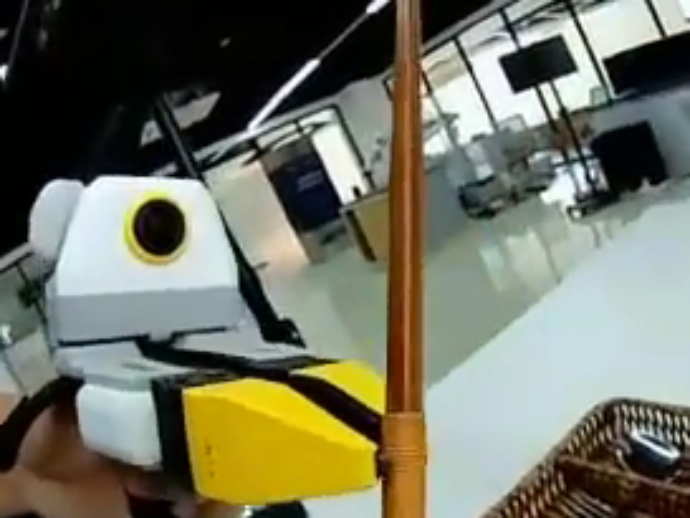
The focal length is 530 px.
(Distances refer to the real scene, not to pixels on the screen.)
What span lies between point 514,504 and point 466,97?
642.8cm

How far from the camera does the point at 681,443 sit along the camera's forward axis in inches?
14.69

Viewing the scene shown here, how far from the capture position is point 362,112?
6.794 metres

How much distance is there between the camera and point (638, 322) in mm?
627

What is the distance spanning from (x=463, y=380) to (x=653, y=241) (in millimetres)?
465

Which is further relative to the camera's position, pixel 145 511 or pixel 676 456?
pixel 676 456

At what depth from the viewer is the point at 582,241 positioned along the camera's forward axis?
3.717 metres

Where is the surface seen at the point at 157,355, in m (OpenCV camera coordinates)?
(-0.069, 0.033, 0.185)

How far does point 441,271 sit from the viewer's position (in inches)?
179.86

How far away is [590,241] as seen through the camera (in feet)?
11.913

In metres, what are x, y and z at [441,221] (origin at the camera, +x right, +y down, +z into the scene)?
(0.980, -0.399, 5.432)

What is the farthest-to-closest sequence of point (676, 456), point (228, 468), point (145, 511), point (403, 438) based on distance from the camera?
point (676, 456), point (145, 511), point (228, 468), point (403, 438)

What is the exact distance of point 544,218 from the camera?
478.4cm

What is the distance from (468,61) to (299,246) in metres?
3.156

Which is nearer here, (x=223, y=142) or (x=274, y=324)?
(x=274, y=324)

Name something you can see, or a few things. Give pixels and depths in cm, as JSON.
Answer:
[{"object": "utensil", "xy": [405, 193], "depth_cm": 11.8}]

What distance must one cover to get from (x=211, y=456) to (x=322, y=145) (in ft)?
22.720

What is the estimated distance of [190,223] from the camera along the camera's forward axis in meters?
0.209
